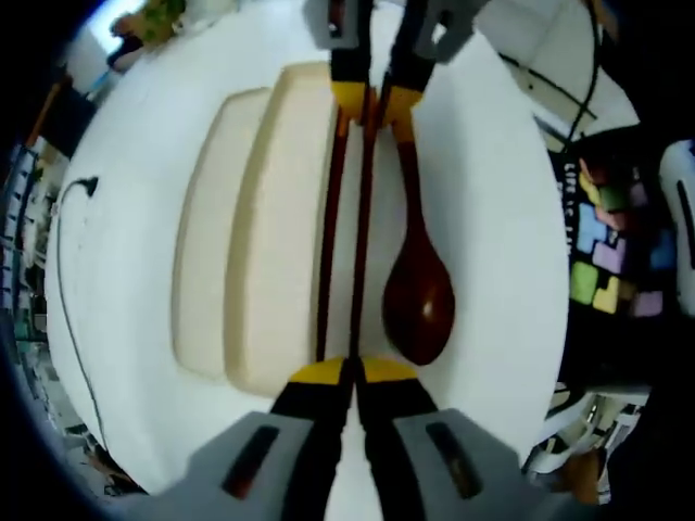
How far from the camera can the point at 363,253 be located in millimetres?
130

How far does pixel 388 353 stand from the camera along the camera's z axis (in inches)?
4.85

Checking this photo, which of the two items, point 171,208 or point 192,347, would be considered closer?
point 192,347

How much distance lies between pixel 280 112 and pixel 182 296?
0.159 metres

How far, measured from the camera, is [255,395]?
0.323ft

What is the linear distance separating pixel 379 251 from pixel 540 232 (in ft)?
0.429

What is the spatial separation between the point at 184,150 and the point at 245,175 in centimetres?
10.7

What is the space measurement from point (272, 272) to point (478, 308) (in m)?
0.129

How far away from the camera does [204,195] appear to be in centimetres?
14.2

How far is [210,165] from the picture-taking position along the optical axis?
14.7cm

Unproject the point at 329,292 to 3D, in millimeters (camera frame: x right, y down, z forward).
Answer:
(-14, 20, 130)

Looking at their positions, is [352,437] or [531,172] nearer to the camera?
[352,437]

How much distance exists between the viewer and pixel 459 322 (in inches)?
4.91

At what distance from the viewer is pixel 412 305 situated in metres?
0.112

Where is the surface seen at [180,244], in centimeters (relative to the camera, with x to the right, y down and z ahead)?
(-13.0, -1.0, 13.5)

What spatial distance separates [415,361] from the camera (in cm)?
10.6

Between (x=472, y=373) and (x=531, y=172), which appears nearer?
(x=472, y=373)
